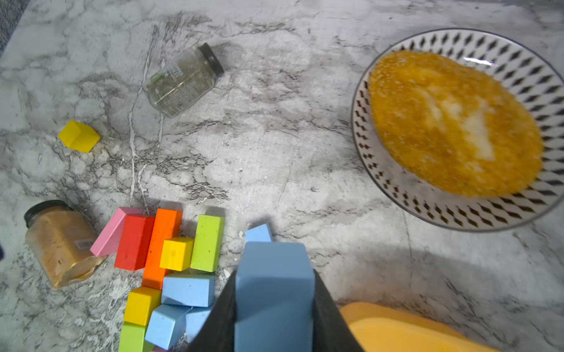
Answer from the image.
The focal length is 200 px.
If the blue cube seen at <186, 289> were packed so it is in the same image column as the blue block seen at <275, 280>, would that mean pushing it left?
No
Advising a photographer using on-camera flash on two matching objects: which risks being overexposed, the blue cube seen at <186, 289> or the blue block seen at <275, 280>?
The blue block
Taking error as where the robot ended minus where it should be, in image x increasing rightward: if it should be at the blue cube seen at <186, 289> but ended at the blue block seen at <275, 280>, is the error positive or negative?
Positive
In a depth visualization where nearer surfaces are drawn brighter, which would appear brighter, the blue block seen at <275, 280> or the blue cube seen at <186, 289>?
The blue block
